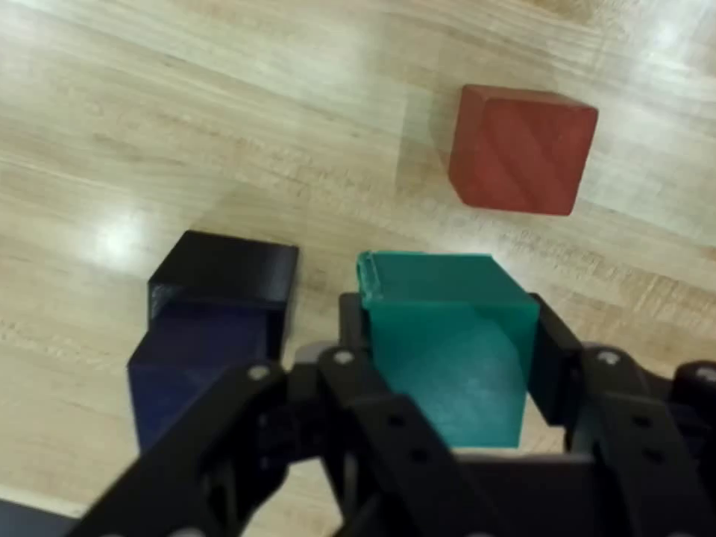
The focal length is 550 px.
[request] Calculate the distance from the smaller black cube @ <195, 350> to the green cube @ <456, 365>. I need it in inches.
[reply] Best guess: 4.7 inches.
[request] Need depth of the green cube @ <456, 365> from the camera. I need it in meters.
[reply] It's 0.152 meters away.
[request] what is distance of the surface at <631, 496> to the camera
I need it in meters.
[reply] I'd estimate 0.077 meters.
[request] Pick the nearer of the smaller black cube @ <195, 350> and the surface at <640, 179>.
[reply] I'd say the smaller black cube @ <195, 350>.
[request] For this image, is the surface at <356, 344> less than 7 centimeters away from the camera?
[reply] Nope.
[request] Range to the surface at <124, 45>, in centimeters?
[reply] I'd say 27.2 centimeters.
